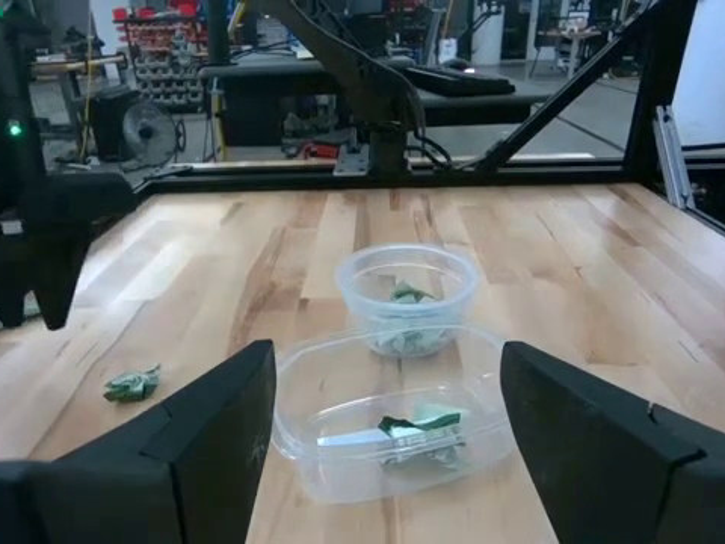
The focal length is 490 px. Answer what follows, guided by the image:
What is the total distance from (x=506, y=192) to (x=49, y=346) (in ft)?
1.848

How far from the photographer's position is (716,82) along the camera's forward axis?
2953mm

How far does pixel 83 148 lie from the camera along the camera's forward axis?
10.543 feet

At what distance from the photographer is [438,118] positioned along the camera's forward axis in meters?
1.036

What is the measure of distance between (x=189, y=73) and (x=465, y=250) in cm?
351.6

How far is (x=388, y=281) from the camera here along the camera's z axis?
457mm

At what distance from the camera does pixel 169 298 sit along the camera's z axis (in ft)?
1.427

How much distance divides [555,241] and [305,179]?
354mm

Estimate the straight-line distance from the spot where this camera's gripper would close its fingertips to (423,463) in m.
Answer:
0.182

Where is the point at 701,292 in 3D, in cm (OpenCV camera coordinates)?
(29.6, 1.8, 43.3)

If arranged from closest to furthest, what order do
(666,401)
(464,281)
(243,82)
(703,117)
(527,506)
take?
(527,506) < (666,401) < (464,281) < (243,82) < (703,117)

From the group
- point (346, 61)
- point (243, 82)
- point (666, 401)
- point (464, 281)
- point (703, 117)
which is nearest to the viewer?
point (666, 401)

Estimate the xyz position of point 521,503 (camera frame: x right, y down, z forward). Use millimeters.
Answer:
(80, 117, 248)

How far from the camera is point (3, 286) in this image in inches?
12.48

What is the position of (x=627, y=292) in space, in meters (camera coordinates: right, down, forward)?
(0.233, 0.018, 0.437)

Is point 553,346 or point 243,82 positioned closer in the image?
point 553,346

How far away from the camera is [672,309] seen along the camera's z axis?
16.13 inches

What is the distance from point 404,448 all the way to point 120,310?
0.283m

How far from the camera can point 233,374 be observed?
8.5 cm

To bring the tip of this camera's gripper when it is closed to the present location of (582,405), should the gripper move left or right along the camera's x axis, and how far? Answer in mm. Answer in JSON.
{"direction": "right", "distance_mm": 28}

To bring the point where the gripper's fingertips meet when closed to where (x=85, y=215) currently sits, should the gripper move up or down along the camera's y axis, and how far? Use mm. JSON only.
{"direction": "up", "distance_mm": 57}

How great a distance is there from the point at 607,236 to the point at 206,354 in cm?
43.7

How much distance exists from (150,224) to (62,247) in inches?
11.61

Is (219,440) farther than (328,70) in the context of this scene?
No

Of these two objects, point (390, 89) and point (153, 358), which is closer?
point (153, 358)

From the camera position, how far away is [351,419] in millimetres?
300

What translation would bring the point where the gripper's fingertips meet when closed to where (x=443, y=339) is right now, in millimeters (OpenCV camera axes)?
(55, 31, 264)
